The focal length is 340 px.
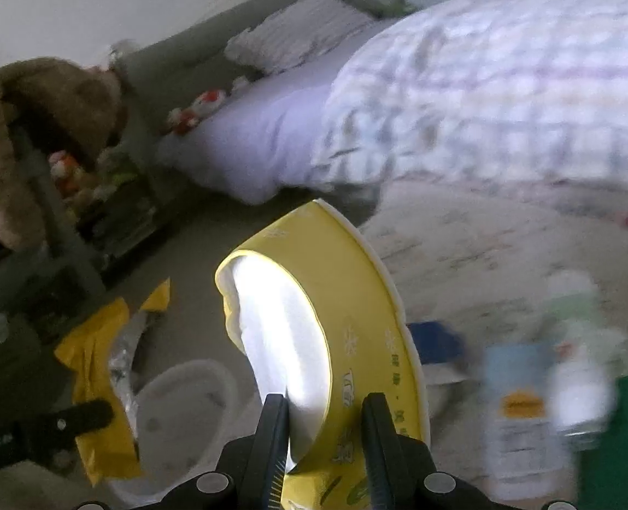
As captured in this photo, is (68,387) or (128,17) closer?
(68,387)

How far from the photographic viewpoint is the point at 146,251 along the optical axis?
63.09 inches

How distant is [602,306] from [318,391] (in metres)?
0.260

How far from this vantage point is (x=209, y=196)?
5.721ft

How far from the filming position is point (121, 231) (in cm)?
148.0

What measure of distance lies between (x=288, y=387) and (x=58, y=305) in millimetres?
1493

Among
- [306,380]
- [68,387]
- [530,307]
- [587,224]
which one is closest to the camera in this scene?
[306,380]

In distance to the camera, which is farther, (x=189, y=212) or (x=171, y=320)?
(x=189, y=212)

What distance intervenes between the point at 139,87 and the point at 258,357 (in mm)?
1627

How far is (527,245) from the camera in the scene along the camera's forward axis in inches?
12.83

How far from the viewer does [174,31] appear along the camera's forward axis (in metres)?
1.527

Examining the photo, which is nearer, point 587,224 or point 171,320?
point 587,224

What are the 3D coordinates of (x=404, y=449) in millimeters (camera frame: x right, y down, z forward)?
(21, 45, 82)

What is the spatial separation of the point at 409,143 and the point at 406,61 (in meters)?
0.124

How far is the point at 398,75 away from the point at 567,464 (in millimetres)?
482

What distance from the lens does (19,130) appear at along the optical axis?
2.530 ft

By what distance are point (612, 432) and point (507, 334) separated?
0.128m

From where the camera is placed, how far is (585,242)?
0.295 metres

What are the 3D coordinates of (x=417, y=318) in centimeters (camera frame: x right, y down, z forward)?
(8.8, 5.3, 32.3)

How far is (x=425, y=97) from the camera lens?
456 mm

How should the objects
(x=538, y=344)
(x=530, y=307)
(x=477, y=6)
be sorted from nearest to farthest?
(x=538, y=344) → (x=530, y=307) → (x=477, y=6)

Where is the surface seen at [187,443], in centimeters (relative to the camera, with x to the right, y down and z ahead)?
(-16.7, 24.1, 45.2)

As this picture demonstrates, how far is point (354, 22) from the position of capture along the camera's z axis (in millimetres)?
1714
